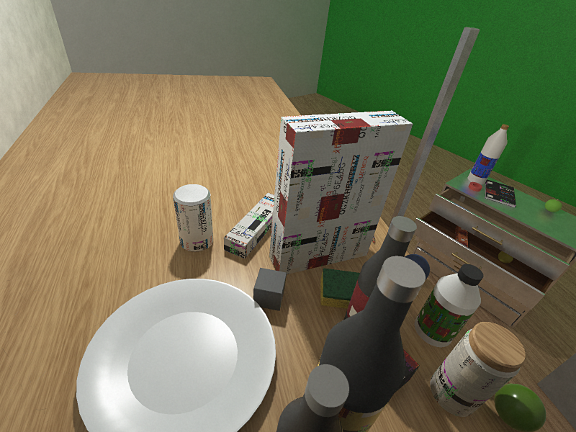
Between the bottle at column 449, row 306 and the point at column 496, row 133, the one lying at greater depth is the point at column 496, row 133.
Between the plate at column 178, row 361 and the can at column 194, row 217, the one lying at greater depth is the can.
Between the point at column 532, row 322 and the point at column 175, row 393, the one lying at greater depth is the point at column 532, row 322.
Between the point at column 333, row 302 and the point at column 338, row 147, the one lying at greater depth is the point at column 333, row 302.
